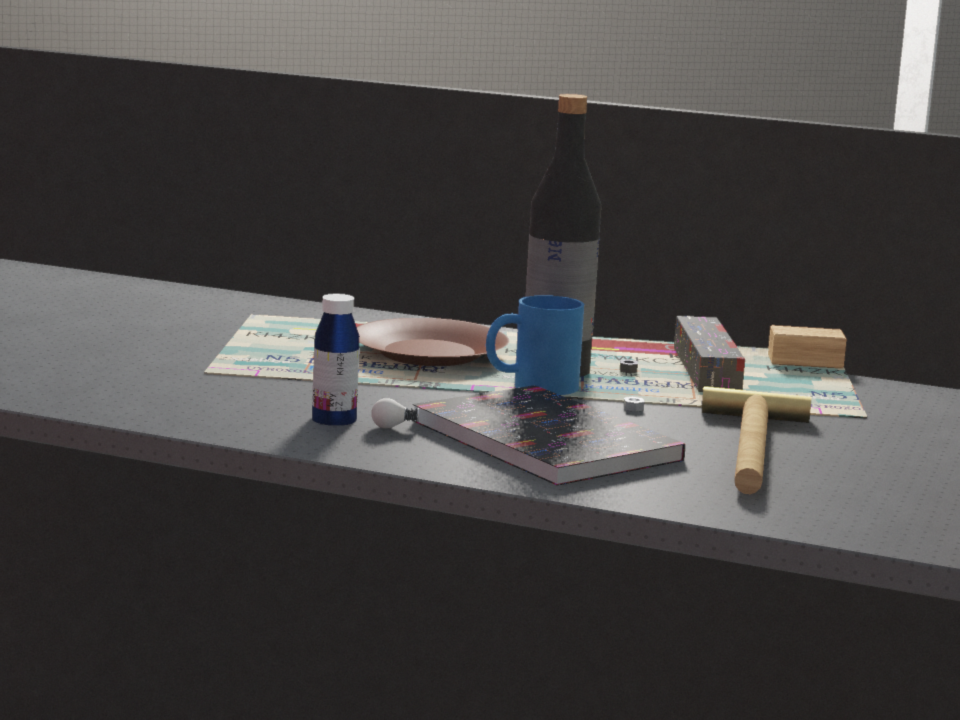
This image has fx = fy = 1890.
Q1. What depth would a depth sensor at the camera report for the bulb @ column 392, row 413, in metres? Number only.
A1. 1.82

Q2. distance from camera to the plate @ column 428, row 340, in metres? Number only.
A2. 2.16

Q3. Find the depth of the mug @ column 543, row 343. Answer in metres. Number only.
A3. 1.97

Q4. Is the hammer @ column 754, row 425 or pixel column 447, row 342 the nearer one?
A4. hammer @ column 754, row 425

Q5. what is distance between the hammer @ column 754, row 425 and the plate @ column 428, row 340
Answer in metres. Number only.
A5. 0.48

